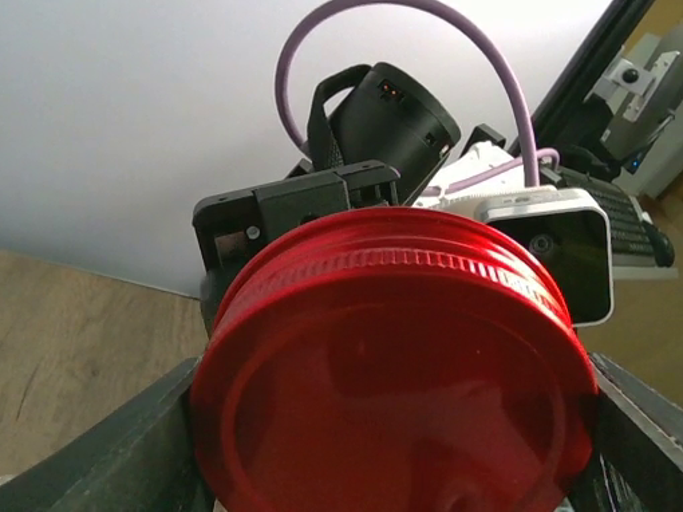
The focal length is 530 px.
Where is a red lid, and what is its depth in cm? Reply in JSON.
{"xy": [395, 363], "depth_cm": 7.8}
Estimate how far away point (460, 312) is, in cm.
7.4
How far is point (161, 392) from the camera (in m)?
0.078
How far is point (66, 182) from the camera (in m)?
0.700
